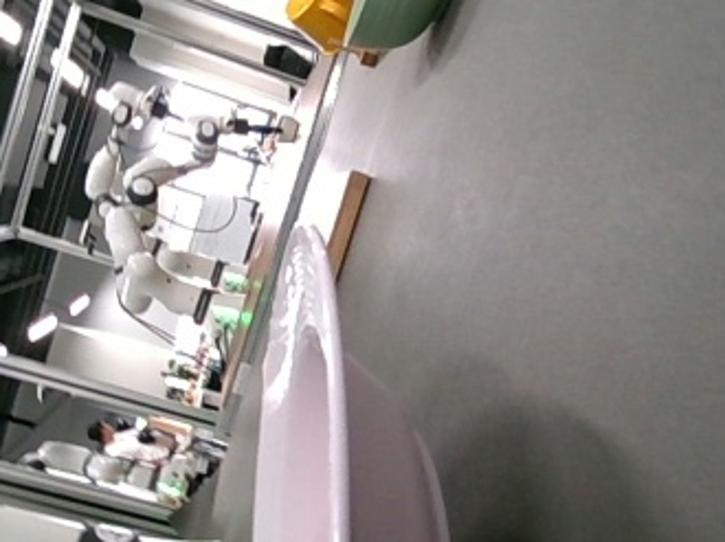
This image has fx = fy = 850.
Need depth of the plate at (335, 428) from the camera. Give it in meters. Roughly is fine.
Estimated at 0.17 meters.

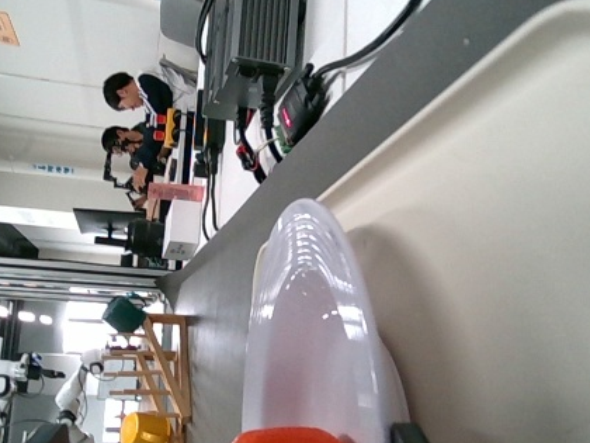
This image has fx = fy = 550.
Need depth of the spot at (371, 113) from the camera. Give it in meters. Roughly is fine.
Estimated at 0.29 meters.

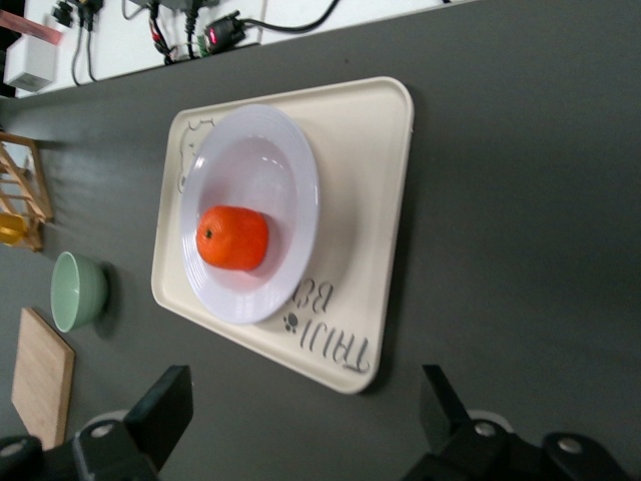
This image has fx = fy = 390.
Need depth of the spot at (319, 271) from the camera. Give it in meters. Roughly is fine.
Estimated at 0.36 meters.

